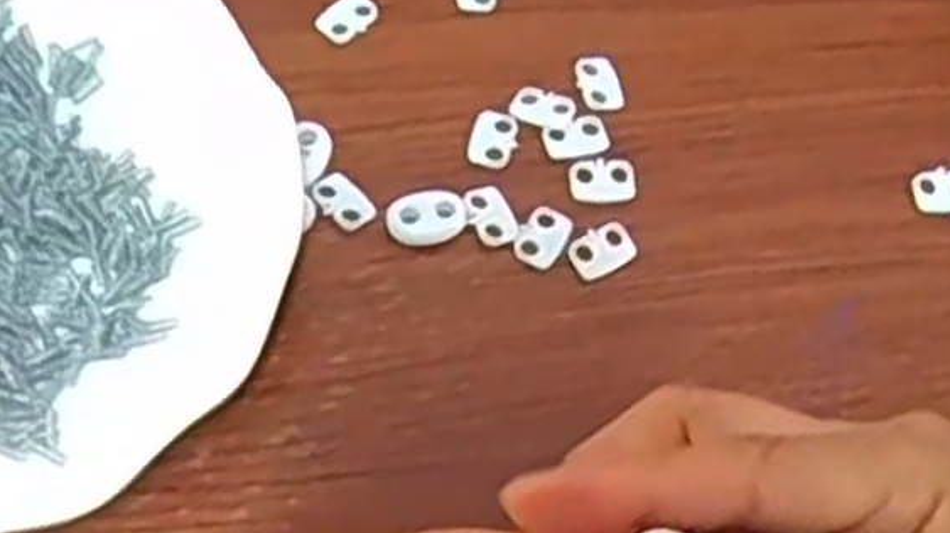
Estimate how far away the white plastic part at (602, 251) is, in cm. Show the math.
Endpoints: (572, 267), (631, 235)
Real span ≈ 1.9 cm
Apparent span = √((631 − 572)² + (267 − 235)²) = 67 px
Focal length ≈ 1270 px
Distance = focal length × real span ÷ apparent span = 1270 × 1.9 ÷ 67 = 36.0 cm
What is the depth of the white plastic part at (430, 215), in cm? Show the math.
Endpoints: (385, 218), (467, 218)
Real span ≈ 2.3 cm
Apparent span = 467 − 385 = 82 px
Distance = focal length × real span ÷ apparent span = 1270 × 2.3 ÷ 82 = 35.6 cm
